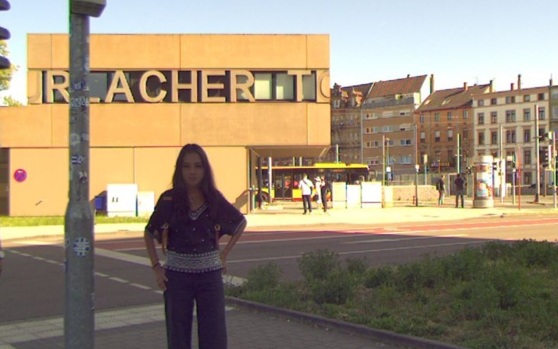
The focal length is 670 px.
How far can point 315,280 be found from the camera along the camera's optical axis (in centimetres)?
785

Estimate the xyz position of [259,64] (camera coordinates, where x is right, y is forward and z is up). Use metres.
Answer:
(-0.82, 29.20, 4.57)

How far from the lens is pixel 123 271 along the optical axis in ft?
34.6

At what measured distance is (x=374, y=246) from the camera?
564 inches

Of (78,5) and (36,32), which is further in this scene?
(36,32)

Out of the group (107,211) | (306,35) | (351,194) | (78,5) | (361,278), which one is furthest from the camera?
(351,194)

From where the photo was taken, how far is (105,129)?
95.4 feet

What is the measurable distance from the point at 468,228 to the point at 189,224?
54.2ft

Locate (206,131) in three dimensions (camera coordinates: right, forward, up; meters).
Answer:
(-3.06, 29.01, 1.75)

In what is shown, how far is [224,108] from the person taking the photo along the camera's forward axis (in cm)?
2897

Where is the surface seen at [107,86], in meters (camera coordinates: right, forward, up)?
(-7.28, 29.10, 3.59)

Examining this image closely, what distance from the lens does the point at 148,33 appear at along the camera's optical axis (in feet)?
95.5

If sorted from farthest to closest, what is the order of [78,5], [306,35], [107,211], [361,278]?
1. [306,35]
2. [107,211]
3. [361,278]
4. [78,5]

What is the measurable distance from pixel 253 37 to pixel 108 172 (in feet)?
27.2

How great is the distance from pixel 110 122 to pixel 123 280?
67.0 feet

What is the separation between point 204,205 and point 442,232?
47.5 feet

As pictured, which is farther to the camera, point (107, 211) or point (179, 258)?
point (107, 211)

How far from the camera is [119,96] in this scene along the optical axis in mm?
29237

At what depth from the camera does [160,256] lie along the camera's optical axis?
152 inches

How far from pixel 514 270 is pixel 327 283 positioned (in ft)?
9.12

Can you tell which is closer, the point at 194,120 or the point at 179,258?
the point at 179,258

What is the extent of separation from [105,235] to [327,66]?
15.3 meters

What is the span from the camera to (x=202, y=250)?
153 inches
